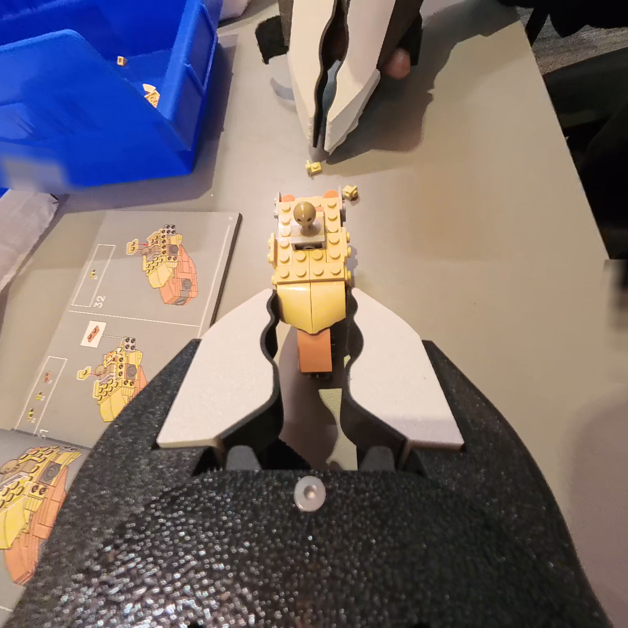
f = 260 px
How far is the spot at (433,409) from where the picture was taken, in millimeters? 69 mm
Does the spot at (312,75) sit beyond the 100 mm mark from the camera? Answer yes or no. yes
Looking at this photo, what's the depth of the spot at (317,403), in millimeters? 157 mm
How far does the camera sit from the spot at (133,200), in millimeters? 236 mm
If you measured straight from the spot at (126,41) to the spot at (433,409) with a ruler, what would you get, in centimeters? 46.1 cm
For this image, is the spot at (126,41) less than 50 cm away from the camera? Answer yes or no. yes
